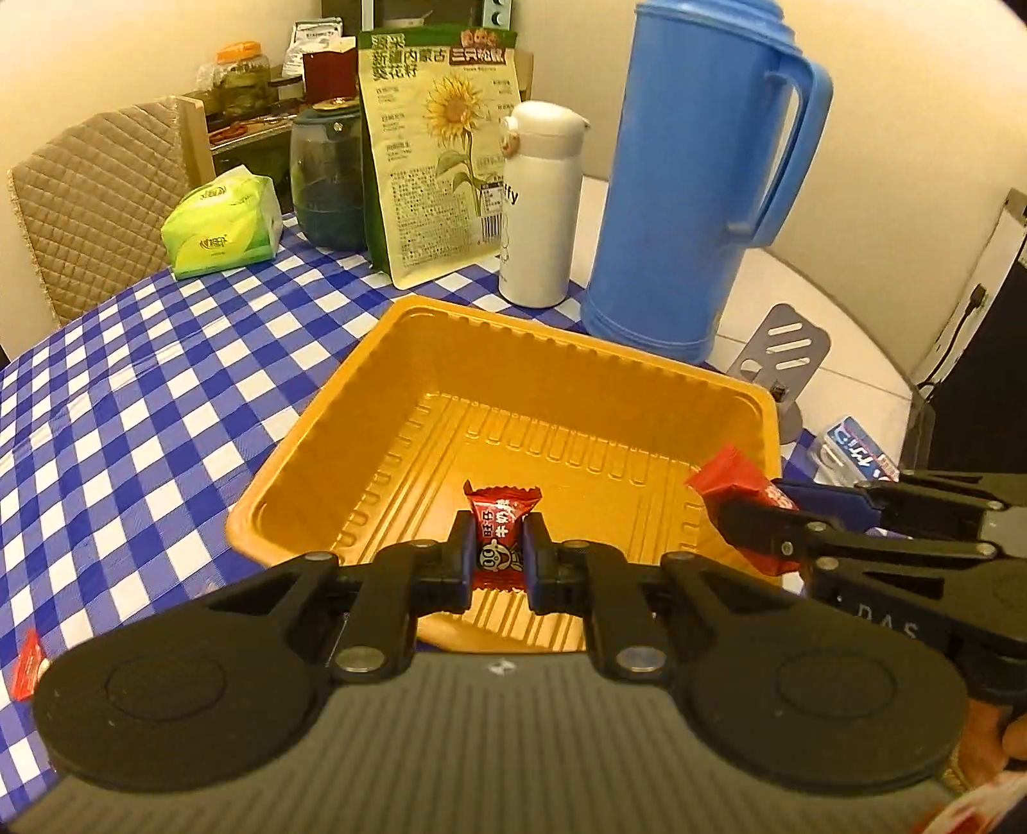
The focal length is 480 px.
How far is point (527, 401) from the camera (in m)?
0.348
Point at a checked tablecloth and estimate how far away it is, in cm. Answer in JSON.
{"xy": [160, 358], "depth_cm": 37.6}
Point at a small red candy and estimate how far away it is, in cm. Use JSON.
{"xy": [501, 532], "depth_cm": 14.0}
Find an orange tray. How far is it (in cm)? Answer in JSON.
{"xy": [642, 358], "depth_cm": 30.7}
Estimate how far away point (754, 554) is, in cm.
16.5
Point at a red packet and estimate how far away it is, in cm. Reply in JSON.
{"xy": [735, 478], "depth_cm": 17.7}
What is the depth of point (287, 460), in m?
0.239
